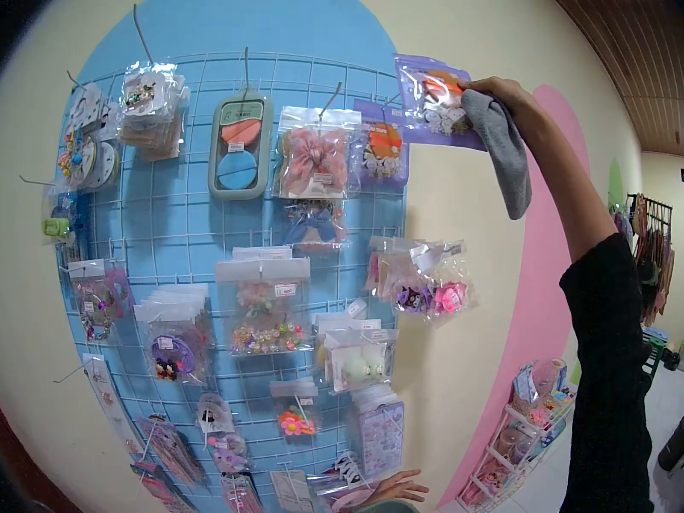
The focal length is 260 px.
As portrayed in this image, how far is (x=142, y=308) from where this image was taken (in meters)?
0.235

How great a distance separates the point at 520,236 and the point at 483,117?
1.723 feet

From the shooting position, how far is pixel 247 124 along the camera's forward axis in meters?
0.284

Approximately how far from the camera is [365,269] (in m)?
0.445

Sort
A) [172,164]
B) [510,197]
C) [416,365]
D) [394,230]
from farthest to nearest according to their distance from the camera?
[416,365] > [394,230] > [172,164] > [510,197]

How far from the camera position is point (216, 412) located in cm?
33.3

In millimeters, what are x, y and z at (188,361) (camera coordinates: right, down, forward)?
(-174, 116, 241)

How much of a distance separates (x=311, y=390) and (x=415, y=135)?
409 millimetres

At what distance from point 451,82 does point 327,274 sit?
1.100 feet

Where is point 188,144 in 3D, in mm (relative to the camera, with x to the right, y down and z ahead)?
(-226, -165, 312)

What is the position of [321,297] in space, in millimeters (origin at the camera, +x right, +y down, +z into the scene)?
(-33, 66, 423)

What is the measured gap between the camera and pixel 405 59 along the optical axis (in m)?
0.252

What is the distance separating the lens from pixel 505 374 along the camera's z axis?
718 millimetres

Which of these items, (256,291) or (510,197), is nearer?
(510,197)

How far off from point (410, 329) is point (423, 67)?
46.5 centimetres

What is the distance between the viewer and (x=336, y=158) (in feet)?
0.968

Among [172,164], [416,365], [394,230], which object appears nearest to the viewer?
[172,164]

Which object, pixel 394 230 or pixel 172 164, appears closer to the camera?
pixel 172 164

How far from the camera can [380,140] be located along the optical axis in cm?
39.0

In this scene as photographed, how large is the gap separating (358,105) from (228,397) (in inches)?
21.75

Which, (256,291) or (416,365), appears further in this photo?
(416,365)

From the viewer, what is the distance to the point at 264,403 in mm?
411

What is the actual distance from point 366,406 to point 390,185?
391 millimetres
